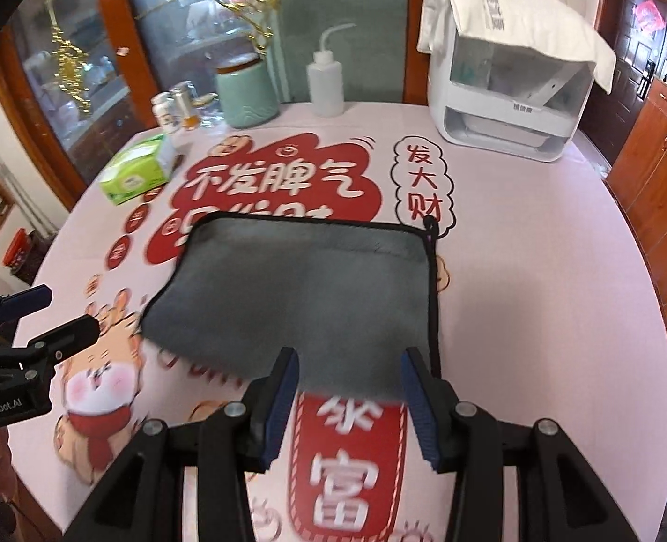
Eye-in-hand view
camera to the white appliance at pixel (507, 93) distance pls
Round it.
31 centimetres.

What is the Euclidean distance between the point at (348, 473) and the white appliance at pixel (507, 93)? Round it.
52 centimetres.

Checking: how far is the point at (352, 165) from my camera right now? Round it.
40 centimetres.

